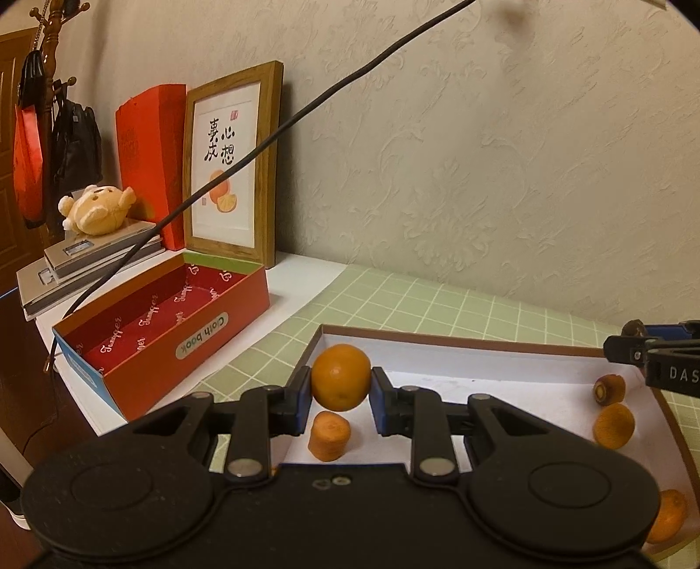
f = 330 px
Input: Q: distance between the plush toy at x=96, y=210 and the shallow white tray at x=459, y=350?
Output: around 723 mm
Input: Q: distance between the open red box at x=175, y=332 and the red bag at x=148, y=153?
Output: around 524 mm
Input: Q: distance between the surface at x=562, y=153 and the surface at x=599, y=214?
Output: around 94 mm
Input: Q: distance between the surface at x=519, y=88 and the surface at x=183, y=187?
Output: around 641 mm
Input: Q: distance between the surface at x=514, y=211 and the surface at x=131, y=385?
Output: around 491 mm
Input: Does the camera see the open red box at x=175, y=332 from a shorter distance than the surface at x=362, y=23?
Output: yes
